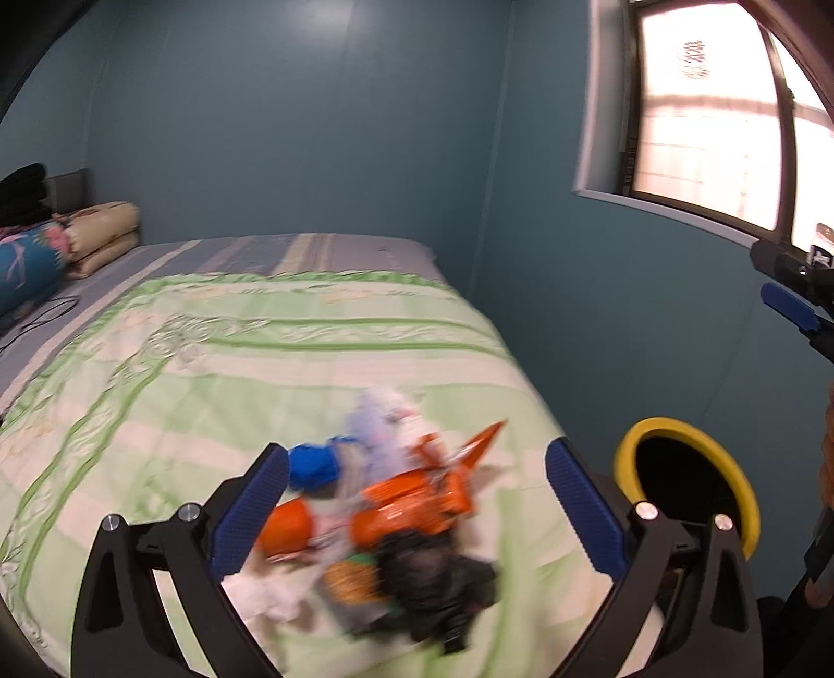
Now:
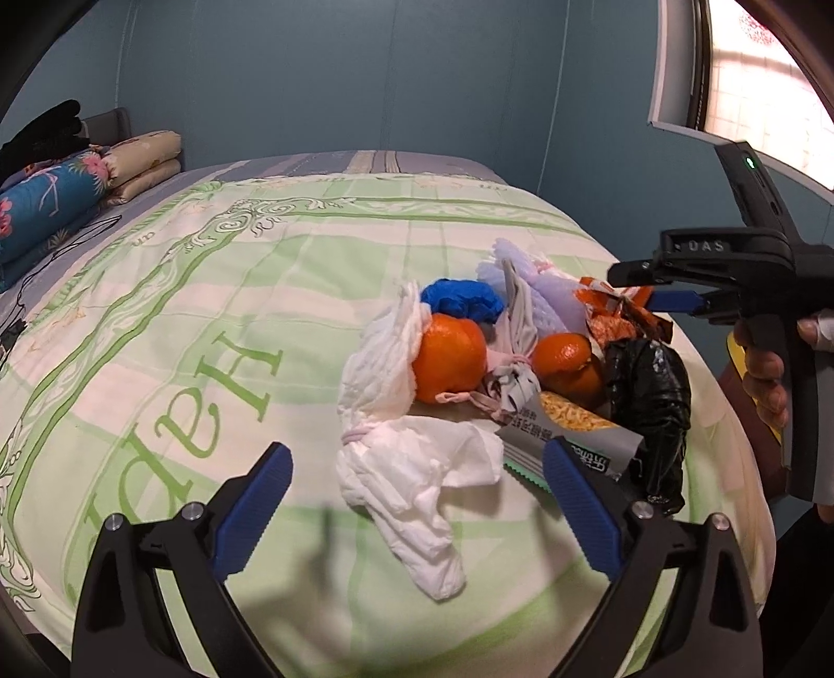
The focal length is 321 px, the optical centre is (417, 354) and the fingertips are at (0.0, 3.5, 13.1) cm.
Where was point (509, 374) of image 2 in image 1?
[329, 540]
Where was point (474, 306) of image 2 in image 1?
[316, 476]
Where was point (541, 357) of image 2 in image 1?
[352, 530]
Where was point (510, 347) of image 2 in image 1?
[338, 514]
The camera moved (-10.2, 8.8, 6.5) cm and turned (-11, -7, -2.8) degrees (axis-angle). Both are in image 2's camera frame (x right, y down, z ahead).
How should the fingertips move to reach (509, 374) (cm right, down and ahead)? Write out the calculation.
Same point in image 1: (329, 540)
Lens distortion: too large to triangulate
Estimated depth ≈ 18.3 cm
Right of the camera ≈ 5.4 cm
Down from the camera ≈ 1.2 cm
Offset = (right, down, depth) − fingertips = (5.4, 1.2, 18.3) − (0.0, 3.5, 13.1) = (5.4, -2.3, 5.2) cm
If I closed now, would that point be between the fingertips? no
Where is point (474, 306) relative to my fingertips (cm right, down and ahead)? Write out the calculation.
Same point in image 1: (316, 476)
Lens distortion: too large to triangulate
Estimated depth ≈ 22.7 cm
Right of the camera = (x − centre x) × depth ÷ focal length = (474 − 417) × 22.7 ÷ 321 = 4.0 cm
Down from the camera = (y − centre y) × depth ÷ focal length = (306 − 354) × 22.7 ÷ 321 = -3.4 cm
Offset = (right, down, depth) − fingertips = (4.0, -3.4, 22.7) − (0.0, 3.5, 13.1) = (4.0, -6.9, 9.6) cm
If I closed now, would that point be between the fingertips? no
